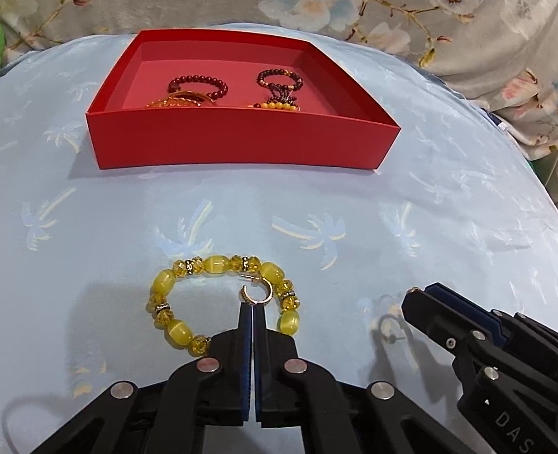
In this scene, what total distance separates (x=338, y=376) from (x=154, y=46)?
0.409 m

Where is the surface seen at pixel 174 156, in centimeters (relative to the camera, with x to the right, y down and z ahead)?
(-7.3, -5.1, 18.2)

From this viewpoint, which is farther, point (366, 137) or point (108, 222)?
point (366, 137)

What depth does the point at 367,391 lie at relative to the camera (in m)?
0.064

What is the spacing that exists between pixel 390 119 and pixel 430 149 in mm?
148

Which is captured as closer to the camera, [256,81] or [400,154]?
[400,154]

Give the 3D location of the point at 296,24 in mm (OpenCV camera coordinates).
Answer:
(48, -421, 469)

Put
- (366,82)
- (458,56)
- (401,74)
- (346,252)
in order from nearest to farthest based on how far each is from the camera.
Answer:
(346,252), (366,82), (401,74), (458,56)

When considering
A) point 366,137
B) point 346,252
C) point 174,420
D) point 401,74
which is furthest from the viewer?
point 401,74

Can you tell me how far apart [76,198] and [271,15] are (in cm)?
51.4

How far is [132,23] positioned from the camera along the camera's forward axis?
373mm

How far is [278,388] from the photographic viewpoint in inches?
2.73

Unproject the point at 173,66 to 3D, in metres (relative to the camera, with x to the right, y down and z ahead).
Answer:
(-0.132, -0.212, 0.301)

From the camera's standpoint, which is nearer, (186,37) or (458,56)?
(186,37)

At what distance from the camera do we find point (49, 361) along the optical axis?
92 mm

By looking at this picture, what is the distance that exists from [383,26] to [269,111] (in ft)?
1.791

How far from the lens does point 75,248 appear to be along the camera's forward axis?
0.435ft

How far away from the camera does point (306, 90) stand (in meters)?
0.325

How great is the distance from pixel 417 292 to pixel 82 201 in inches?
8.29

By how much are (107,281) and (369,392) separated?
0.135m

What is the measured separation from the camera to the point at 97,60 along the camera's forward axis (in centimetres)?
27.5

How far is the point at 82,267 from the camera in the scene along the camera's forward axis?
0.128 meters

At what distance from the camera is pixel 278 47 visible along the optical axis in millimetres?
341
